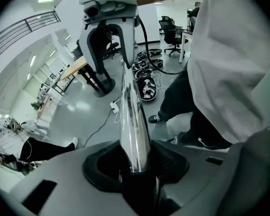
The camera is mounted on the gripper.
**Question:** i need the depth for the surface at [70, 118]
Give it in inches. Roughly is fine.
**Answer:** 53

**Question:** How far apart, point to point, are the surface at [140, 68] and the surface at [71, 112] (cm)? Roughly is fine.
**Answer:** 194

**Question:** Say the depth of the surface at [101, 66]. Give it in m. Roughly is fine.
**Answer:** 0.13

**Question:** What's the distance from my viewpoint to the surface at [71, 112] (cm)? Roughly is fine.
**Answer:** 142

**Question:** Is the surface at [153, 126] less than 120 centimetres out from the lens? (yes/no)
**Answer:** yes

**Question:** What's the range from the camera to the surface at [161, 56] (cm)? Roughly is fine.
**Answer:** 168

